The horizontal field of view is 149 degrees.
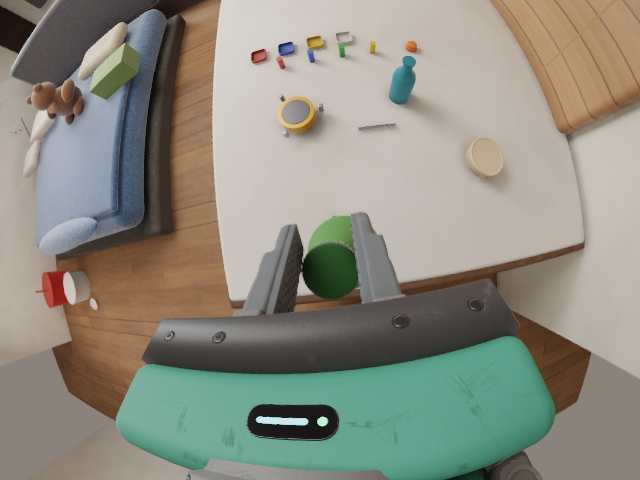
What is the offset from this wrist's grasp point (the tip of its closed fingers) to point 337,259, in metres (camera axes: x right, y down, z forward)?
(0.006, 0.016, -0.014)

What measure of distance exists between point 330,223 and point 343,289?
8.9 centimetres

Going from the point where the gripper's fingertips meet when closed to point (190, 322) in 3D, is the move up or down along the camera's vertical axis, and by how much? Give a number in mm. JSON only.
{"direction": "down", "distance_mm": 32}

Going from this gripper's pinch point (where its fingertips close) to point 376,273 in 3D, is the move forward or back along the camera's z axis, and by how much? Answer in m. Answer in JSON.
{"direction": "back", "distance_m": 0.060}

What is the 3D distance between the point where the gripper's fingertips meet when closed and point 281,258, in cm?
4.3

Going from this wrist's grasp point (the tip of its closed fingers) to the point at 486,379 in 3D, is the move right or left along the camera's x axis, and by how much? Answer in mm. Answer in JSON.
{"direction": "right", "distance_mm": 29}

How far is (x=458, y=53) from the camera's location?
0.593m

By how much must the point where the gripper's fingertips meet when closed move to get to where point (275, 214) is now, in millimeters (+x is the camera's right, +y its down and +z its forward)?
(-130, -67, 536)

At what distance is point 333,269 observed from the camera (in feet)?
0.456

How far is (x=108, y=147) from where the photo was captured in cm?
109.8

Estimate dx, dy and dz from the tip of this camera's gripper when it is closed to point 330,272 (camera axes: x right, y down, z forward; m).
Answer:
(0.002, 0.023, -0.013)

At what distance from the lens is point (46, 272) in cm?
158.5

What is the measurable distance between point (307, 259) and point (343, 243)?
0.076 ft

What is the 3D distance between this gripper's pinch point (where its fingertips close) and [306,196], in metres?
0.538

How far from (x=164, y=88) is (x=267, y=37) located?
137.7cm

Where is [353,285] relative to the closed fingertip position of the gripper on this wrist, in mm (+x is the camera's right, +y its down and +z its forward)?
(15, 31, -15)

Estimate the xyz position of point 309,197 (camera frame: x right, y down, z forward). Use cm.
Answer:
(-2.9, -11.7, 67.5)

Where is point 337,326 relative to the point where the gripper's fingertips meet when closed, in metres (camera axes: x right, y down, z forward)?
(0.001, 0.027, -0.093)

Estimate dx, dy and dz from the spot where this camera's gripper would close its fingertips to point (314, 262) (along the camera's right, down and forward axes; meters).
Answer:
(-0.007, 0.018, -0.012)

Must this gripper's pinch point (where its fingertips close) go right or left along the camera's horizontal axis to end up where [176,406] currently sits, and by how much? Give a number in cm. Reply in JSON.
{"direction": "left", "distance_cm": 3.9}
